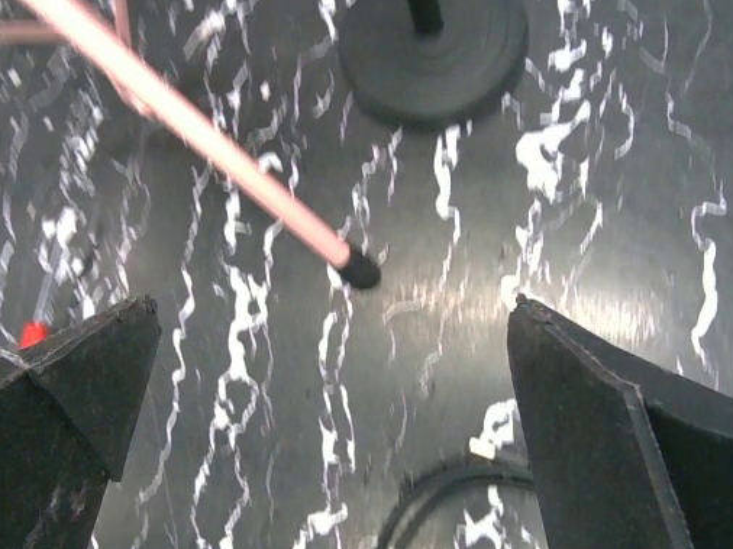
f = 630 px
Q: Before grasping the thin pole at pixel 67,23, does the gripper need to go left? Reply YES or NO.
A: YES
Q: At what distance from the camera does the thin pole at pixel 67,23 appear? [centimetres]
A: roughly 23.5 centimeters
